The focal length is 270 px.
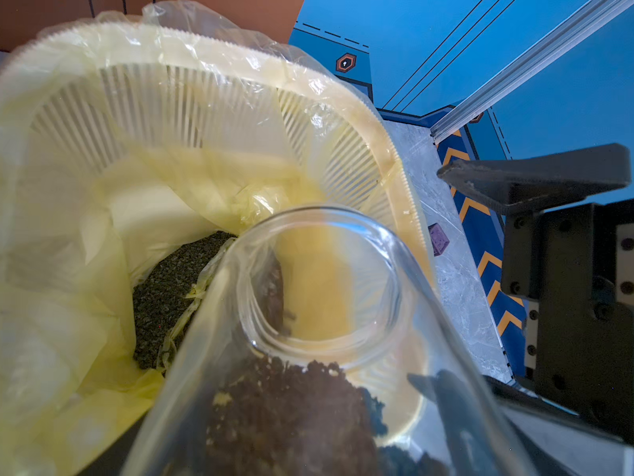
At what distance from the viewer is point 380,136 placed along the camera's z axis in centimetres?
23.3

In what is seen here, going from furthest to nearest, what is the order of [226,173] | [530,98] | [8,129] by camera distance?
[530,98] → [226,173] → [8,129]

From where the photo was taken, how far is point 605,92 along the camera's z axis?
0.537 m

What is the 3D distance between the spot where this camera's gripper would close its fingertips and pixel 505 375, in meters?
0.801

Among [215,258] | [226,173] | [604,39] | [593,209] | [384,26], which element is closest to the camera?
[593,209]

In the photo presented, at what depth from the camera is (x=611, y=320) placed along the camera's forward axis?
0.401 feet

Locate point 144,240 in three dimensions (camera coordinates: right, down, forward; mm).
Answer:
(-193, 2, 303)

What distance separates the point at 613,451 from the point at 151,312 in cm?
41.2

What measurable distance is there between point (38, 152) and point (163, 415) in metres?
0.135

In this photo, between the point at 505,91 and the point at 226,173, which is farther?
the point at 505,91

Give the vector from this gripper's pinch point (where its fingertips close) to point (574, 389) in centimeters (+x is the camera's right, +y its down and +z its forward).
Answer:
(12.7, 2.2, 3.6)

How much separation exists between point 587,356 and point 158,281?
0.422 m

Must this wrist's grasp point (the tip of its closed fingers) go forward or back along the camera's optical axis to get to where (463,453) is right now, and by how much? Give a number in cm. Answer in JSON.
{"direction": "back", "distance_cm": 1.8}

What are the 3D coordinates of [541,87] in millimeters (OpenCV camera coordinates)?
(548, -344, 625)

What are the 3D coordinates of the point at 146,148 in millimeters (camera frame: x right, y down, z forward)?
(-129, -64, 205)

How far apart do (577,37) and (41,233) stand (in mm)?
900

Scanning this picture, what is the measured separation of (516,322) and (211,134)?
0.853m

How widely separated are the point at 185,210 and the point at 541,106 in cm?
81.7

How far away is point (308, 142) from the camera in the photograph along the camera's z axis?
0.806 ft

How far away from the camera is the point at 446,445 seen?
7.3 centimetres

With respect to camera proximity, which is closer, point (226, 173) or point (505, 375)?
point (226, 173)

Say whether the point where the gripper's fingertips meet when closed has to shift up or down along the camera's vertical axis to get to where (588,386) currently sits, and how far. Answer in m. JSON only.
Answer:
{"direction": "down", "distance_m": 0.018}

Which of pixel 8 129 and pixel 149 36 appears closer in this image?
pixel 8 129

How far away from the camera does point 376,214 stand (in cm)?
23.9

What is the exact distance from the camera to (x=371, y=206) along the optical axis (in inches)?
9.58

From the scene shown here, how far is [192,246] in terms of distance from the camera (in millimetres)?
396

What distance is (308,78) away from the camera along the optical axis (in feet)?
0.656
